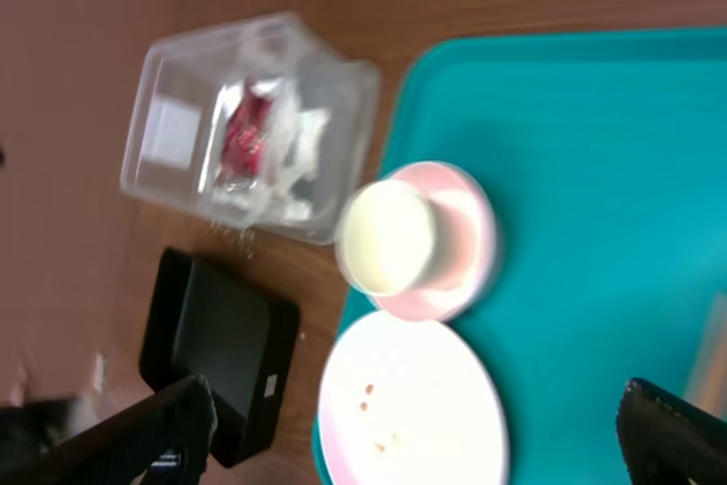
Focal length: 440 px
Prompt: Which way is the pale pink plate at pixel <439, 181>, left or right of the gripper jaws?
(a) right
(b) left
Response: (a) right

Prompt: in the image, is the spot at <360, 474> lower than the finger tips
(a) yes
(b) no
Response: (a) yes

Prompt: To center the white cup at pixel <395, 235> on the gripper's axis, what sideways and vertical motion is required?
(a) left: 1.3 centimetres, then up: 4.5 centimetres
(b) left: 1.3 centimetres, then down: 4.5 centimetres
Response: (b) left: 1.3 centimetres, then down: 4.5 centimetres

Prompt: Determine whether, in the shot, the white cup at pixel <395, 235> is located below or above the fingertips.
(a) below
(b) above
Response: (b) above

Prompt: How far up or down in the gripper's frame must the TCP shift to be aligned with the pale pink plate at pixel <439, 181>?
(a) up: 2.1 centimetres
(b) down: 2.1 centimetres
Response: (b) down: 2.1 centimetres

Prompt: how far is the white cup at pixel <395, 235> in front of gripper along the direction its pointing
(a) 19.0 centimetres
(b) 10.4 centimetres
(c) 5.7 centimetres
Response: (a) 19.0 centimetres

